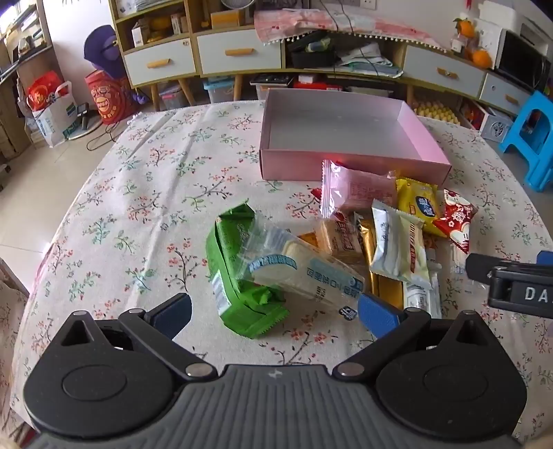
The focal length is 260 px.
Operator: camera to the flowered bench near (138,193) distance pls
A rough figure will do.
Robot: 0.31 metres
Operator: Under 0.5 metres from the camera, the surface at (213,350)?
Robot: yes
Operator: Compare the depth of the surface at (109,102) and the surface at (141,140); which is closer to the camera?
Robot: the surface at (141,140)
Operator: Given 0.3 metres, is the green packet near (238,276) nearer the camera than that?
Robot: yes
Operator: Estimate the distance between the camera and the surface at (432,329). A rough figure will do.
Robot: 0.08 metres
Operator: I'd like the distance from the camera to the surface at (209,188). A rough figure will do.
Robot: 0.31 metres
